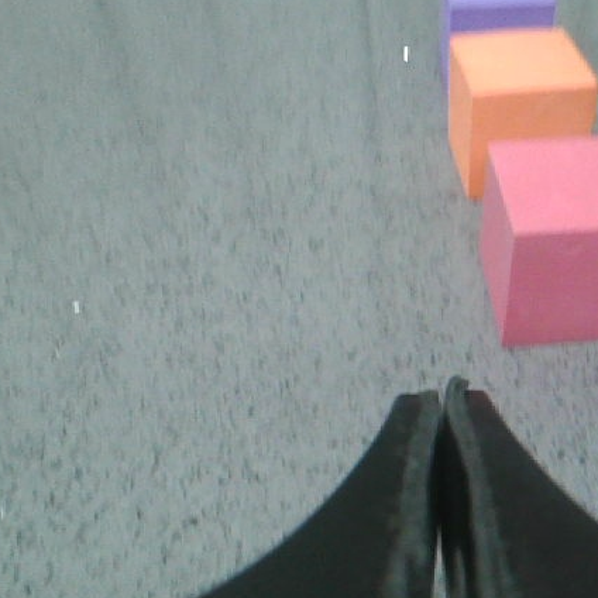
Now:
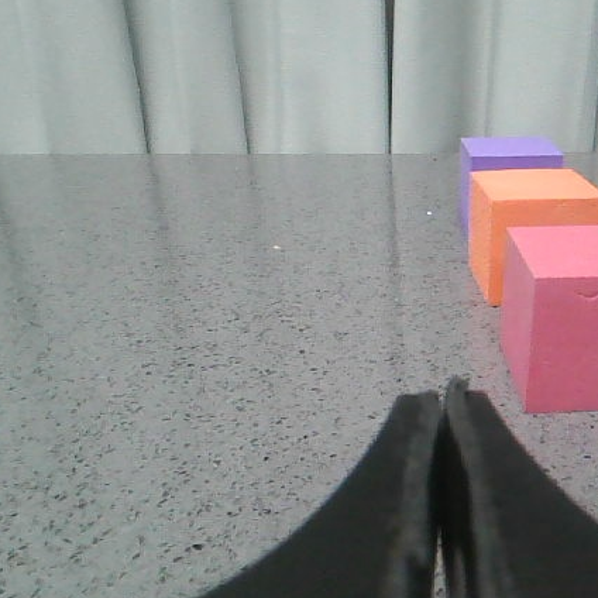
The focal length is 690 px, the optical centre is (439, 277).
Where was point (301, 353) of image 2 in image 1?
[276, 270]
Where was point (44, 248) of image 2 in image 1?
out of view
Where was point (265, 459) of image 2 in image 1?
[250, 413]
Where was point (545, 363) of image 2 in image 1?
[523, 309]
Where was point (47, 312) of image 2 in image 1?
[3, 215]
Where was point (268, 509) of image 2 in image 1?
[257, 475]
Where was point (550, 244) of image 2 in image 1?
[534, 179]
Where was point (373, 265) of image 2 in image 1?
[345, 139]
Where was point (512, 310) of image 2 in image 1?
[492, 239]
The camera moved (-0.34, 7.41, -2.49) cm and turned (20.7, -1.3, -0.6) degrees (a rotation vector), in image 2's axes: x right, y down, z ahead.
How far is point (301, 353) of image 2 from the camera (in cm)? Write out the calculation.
In image 1: (276, 270)
Lens distortion: small
With the camera's turn undone = (276, 270) rotated by (-20.7, 1.3, 0.6) degrees = (281, 527)
Parallax in y = 527 − 353 = 174 px
Pixels from centre = 527 − 277 = 250 px
Depth = (focal length × move down − pixels from centre × move ahead) ÷ parallax = (690 × 7.41 − 250 × (-2.49)) ÷ 174 = (5112.9 − (-622.5)) ÷ 174 = 5735.4 ÷ 174 = 33.0 cm
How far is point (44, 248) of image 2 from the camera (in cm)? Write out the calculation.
In image 1: out of view, so can't triangulate
Estimated depth ≈ 45.2 cm
